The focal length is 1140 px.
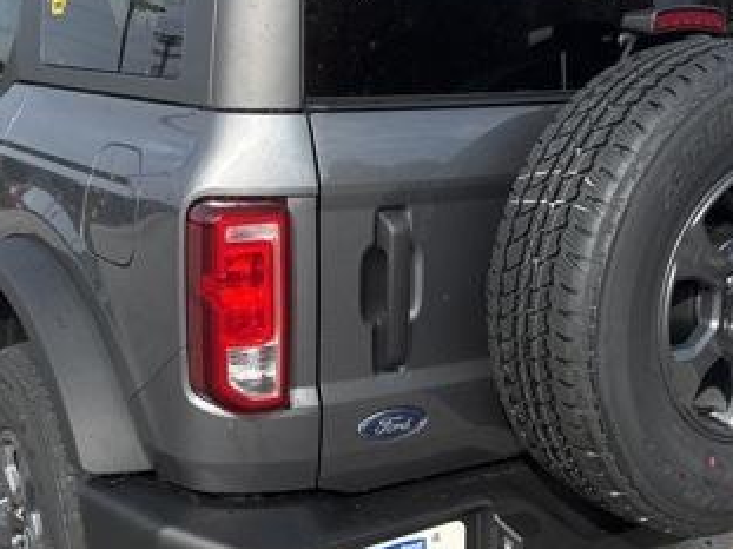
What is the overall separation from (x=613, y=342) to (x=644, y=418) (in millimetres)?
167

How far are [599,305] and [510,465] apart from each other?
0.55m

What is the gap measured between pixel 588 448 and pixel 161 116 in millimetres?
988

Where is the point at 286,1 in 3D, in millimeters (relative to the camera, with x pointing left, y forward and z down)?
(142, 1995, -486)

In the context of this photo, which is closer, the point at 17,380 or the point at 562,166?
the point at 562,166

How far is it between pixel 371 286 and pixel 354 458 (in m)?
0.32

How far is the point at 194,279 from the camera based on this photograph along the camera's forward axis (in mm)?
1969

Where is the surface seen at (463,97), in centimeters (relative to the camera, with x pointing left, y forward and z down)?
(-19, 220, -34)

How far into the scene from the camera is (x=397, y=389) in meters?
2.13

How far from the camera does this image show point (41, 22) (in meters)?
2.73

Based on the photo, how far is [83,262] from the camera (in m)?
2.29

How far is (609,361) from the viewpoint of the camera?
1929mm

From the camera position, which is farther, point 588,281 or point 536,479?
point 536,479

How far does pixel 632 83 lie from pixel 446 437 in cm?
75

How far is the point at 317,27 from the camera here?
2.02m

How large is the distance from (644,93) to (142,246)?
0.94m

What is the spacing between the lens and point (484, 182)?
2.15m

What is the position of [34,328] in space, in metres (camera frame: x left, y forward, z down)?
(0.68, 2.31, 0.11)

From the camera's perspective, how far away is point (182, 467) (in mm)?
2087

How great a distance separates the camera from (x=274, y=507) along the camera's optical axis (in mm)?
2063
